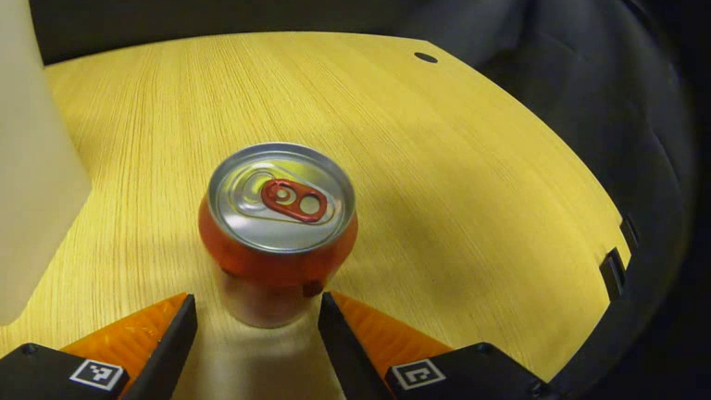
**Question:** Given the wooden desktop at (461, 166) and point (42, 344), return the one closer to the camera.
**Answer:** Point (42, 344)

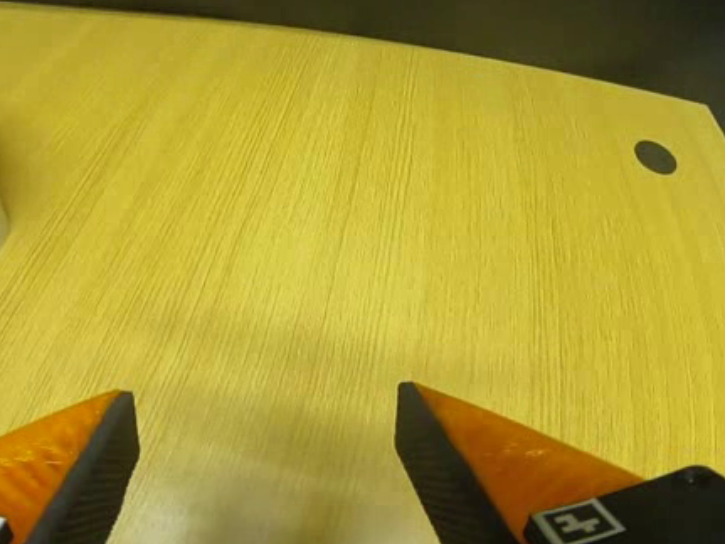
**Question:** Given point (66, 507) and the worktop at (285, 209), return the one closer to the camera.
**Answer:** Point (66, 507)

